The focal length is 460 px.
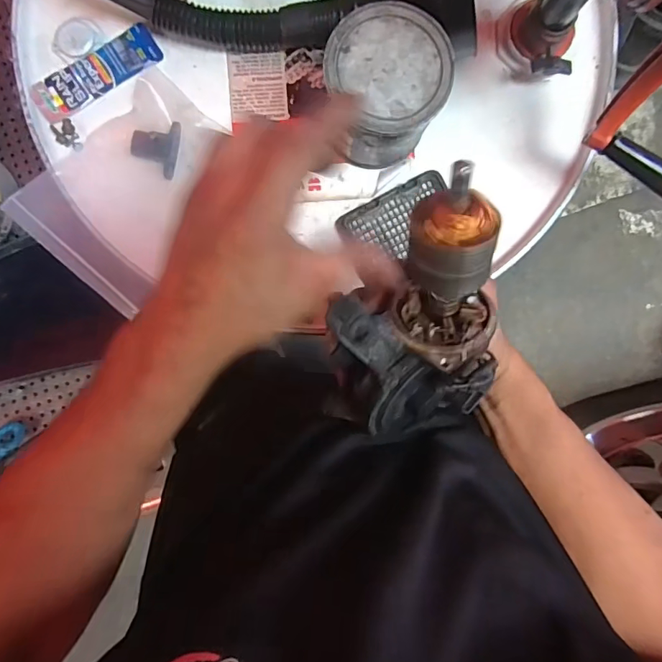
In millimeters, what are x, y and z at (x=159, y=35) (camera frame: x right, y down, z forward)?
(-172, -296, 441)

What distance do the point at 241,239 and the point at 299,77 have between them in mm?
327

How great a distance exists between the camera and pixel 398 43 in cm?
36.1

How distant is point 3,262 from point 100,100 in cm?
32.3

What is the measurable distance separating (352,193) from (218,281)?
0.279 meters

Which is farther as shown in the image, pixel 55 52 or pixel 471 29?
pixel 55 52

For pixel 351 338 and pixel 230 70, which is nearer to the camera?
pixel 351 338

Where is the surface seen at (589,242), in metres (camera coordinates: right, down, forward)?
(0.767, -0.269, 1.373)

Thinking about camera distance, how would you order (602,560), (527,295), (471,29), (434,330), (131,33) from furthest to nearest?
(527,295)
(131,33)
(471,29)
(602,560)
(434,330)

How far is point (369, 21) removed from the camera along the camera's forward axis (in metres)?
0.359

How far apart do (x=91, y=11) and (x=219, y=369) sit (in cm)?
44.2

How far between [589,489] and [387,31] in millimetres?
369

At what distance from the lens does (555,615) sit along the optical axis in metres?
0.255

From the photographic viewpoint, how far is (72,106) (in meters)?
0.438

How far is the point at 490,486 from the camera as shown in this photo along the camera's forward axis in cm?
31.1

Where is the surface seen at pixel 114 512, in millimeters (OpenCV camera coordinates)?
(-114, 94, 248)

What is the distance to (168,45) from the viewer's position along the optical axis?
445 mm

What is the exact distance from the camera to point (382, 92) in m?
0.360

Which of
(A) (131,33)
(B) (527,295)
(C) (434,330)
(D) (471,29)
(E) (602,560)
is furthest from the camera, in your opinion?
(B) (527,295)

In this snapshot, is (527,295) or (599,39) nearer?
(599,39)

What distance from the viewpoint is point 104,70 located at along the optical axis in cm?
43.4

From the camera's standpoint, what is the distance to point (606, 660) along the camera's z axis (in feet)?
0.771

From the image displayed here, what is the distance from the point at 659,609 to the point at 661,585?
0.013 metres
